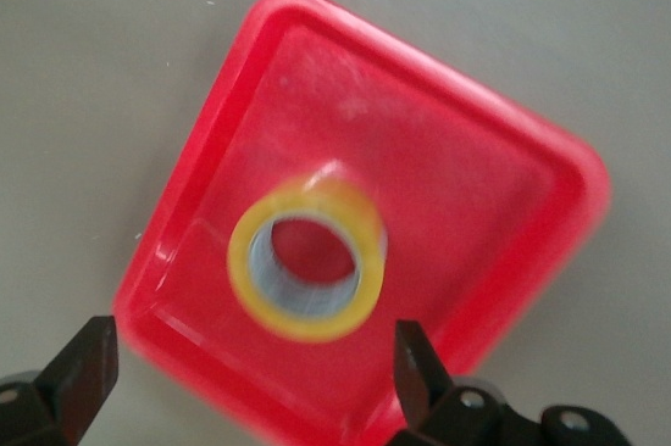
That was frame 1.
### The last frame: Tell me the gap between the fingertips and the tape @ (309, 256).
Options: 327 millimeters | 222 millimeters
222 millimeters

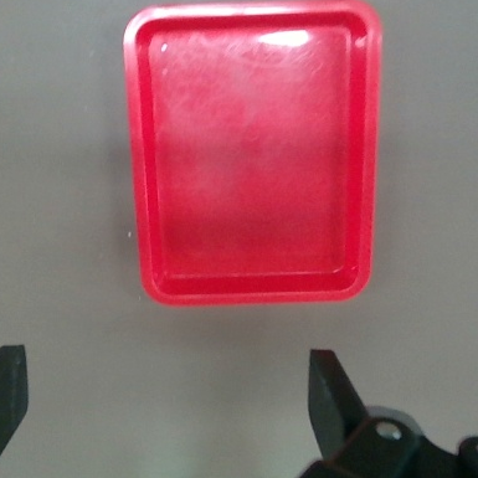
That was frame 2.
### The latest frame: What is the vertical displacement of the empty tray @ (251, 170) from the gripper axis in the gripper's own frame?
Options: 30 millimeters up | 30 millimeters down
30 millimeters up

